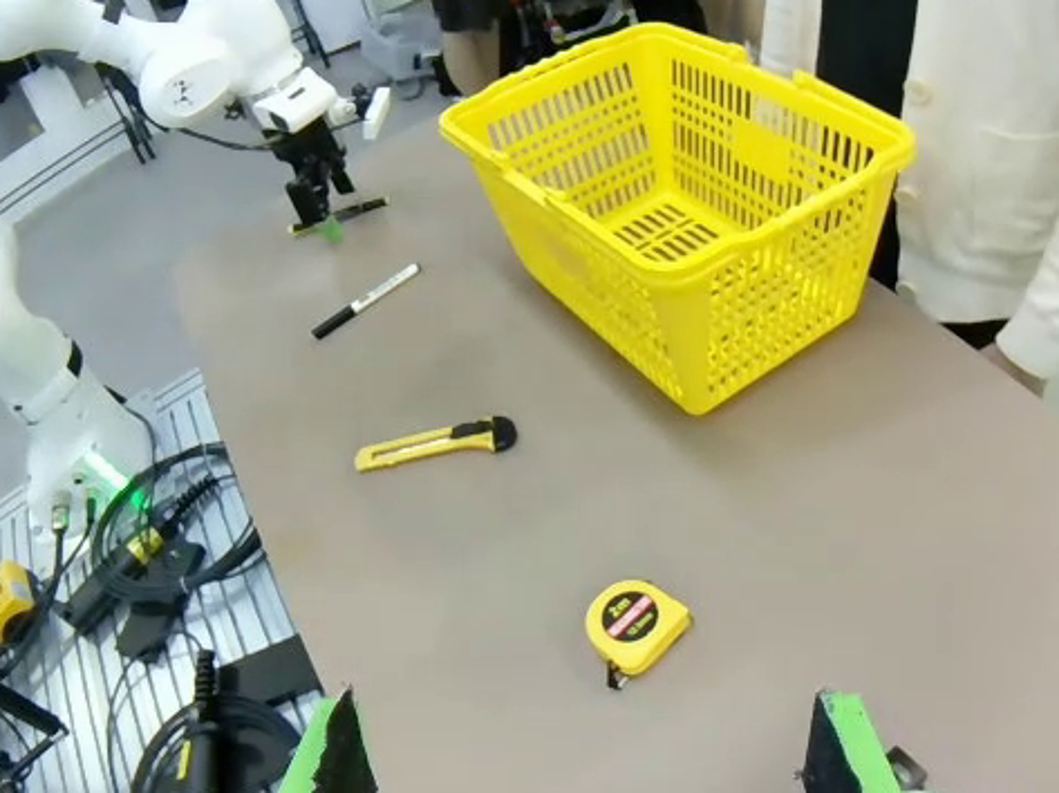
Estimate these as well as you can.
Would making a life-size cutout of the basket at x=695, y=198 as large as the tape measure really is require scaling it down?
yes
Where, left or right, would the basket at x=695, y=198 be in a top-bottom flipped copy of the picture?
right
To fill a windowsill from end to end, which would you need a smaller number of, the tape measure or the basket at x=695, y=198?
the basket
